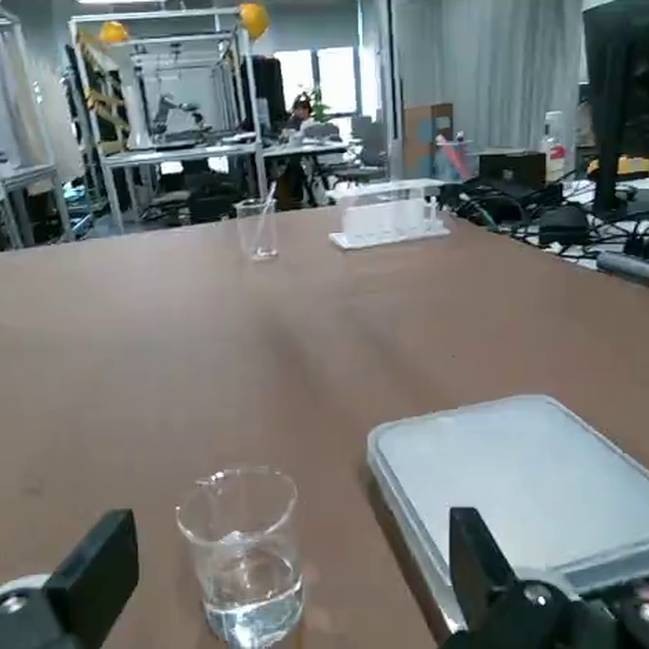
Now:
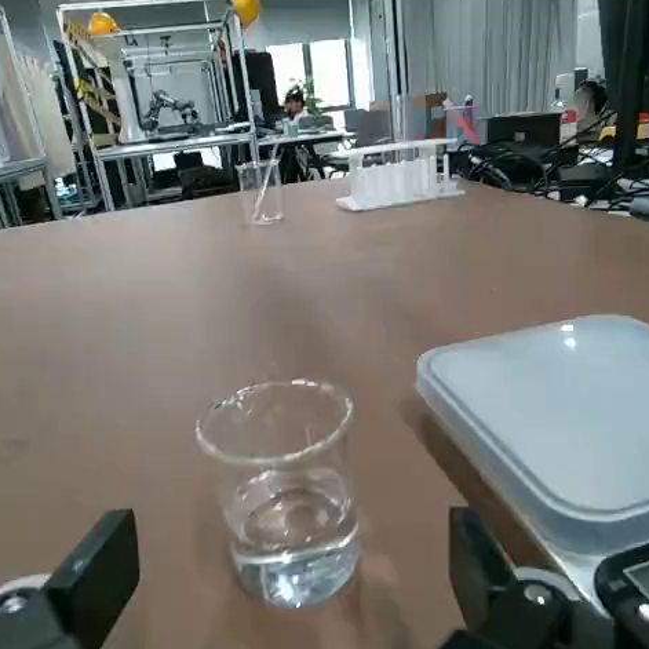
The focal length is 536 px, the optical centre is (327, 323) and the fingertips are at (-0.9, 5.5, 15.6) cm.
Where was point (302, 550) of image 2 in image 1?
[258, 603]
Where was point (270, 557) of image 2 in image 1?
[230, 609]
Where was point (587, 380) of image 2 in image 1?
[501, 465]
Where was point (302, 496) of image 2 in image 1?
[262, 557]
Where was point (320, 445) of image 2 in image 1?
[272, 527]
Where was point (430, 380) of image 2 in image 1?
[376, 456]
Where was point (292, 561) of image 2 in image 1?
[249, 612]
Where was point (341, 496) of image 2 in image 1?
[291, 559]
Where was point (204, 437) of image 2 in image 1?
[182, 523]
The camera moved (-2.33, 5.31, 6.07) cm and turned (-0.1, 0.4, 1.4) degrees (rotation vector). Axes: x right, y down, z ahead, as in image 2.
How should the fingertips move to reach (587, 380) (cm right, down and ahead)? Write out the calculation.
Same point in image 1: (501, 465)
Lens distortion: small
Corrected for the turn = (501, 465) rotated by (0.1, -0.4, -1.4) degrees = (500, 459)
Shift in x = 500 - 587 = -87 px
Pixels from centre = 500 - 327 = 173 px
Depth = (focal length * move right - pixels from centre * move ahead) / shift = (536 * (-2.33) - 173 * 6.07) / (-87) = (-1248.88 - 1050.11) / (-87) = -2298.99 / (-87) = 26.4 cm
Right of the camera ~ 13.0 cm
Down from the camera ~ 2.9 cm
From the fingertips = (right, down, depth) - fingertips = (13.0, 2.9, 26.4) - (-0.9, 5.5, 15.6) = (13.9, -2.6, 10.8) cm
Is that point where the fingertips would close? no
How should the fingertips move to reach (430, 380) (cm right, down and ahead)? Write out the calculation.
Same point in image 1: (376, 456)
Lens distortion: small
Corrected for the turn = (376, 456) rotated by (0.1, -0.4, -1.4) degrees = (375, 454)
Shift in y = 454 - 380 = 74 px
Pixels from centre = 454 - 323 = 131 px
Depth = (focal length * move down - pixels from centre * move ahead) / shift = (536 * 5.31 - 131 * 6.07) / 74 = (2846.16 - 795.17) / 74 = 2050.99 / 74 = 27.7 cm
Right of the camera = (x - centre x) * depth / focal length = (430 - 327) * 27.7 / 536 = 5.3 cm
Down from the camera = (y - centre y) * depth / focal length = (380 - 323) * 27.7 / 536 = 2.9 cm
From the fingertips = (right, down, depth) - fingertips = (5.3, 2.9, 27.7) - (-0.9, 5.5, 15.6) = (6.2, -2.6, 12.1) cm
Is that point where the fingertips would close? no
